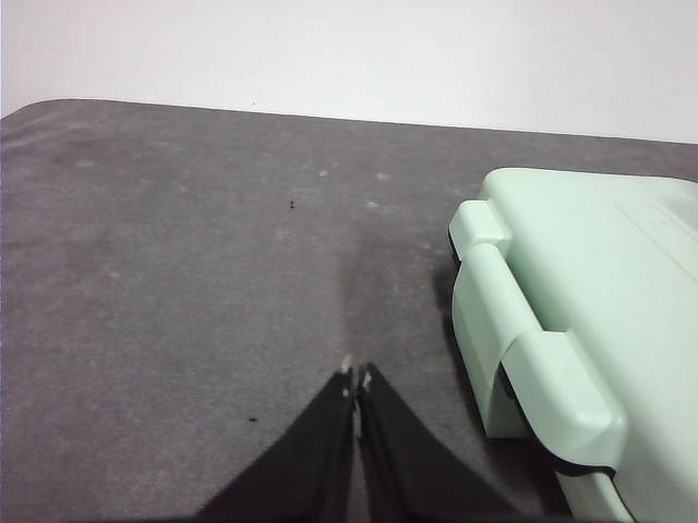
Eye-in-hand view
Q1. So how far away from us is the point at 668,319 in this picture, in metres?
A1. 0.207

Q2. Figure out whether the point at 271,330 or the point at 77,213 is nearer the camera.
A2. point at 271,330

Q3. What depth would a depth sensor at the camera report for the point at 279,385, in metres?
A3. 0.274

Q4. The point at 259,174 vs the point at 474,496, which is nearer the lens?
A4. point at 474,496

Q5. Between the point at 259,174 and the point at 279,385, what's the distance, in metres?
A5. 0.287

Q6. Please tell me the depth of the point at 580,208 as seen from the camera. Report lengths in metres.
A6. 0.292

Q7. Please determine how far apart the point at 77,213 and the point at 271,330 are. Report lengths in metres.
A7. 0.218

